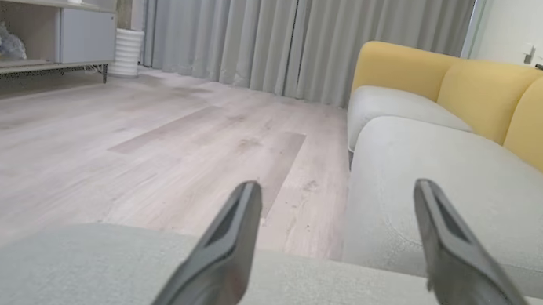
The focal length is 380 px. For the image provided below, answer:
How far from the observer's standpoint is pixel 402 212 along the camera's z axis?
0.626 m

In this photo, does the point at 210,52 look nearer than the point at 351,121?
No

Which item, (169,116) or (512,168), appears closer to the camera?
(512,168)

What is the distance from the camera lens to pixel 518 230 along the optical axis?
1.895 ft

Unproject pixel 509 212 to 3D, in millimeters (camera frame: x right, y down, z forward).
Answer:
(426, 109, 629)

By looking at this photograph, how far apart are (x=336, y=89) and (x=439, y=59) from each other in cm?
116.9

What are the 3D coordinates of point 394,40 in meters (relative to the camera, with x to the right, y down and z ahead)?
(1.116, -1.031, 3.403)

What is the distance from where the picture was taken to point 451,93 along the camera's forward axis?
2292 mm

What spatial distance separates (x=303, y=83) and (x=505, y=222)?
3143mm

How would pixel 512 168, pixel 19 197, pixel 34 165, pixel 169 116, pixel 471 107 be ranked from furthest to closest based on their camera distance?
pixel 169 116 > pixel 471 107 > pixel 34 165 > pixel 19 197 > pixel 512 168

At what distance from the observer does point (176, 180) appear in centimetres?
145.6

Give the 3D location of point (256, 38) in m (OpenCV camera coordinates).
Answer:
(-0.125, -1.046, 3.615)

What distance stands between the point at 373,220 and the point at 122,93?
2339mm

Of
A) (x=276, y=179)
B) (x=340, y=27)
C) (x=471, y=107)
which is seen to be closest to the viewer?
(x=276, y=179)

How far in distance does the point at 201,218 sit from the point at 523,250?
905 millimetres

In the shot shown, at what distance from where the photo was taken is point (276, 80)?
3.676 m

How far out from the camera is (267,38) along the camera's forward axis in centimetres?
359.4

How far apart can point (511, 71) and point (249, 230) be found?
190.0 centimetres

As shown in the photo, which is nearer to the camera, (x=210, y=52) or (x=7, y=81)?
(x=7, y=81)

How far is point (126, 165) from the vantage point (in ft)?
5.034

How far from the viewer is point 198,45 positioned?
12.205ft

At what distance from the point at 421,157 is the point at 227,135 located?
135.3cm

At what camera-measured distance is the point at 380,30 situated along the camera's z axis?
3.405 metres
